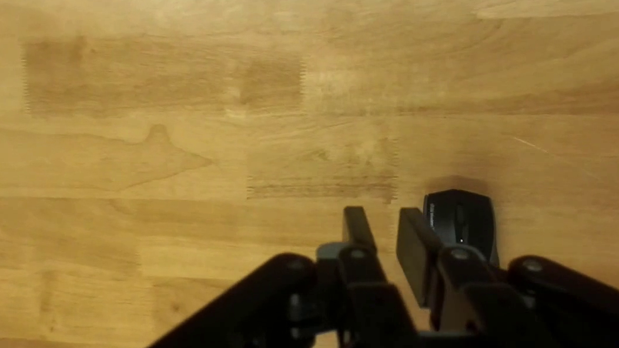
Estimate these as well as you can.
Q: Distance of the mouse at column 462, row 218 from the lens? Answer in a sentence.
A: The mouse at column 462, row 218 appears at a camera distance of 0.347m.
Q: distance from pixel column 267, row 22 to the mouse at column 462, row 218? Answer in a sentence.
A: From pixel column 267, row 22 to the mouse at column 462, row 218 it is 0.234m.
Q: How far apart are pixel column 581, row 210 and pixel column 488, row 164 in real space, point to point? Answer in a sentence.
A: The direct distance between pixel column 581, row 210 and pixel column 488, row 164 works out to 0.084m.
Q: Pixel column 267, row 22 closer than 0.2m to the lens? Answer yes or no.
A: no
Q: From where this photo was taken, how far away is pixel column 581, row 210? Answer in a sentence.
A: The camera is separated from pixel column 581, row 210 by 0.363m.
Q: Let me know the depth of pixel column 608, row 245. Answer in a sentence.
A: From where the picture was taken, pixel column 608, row 245 is about 0.364m away.
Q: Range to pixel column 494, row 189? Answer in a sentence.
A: From the look of it, pixel column 494, row 189 is 0.371m from the camera.
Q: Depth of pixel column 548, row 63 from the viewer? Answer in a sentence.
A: Measured from the camera, pixel column 548, row 63 is 0.354m away.
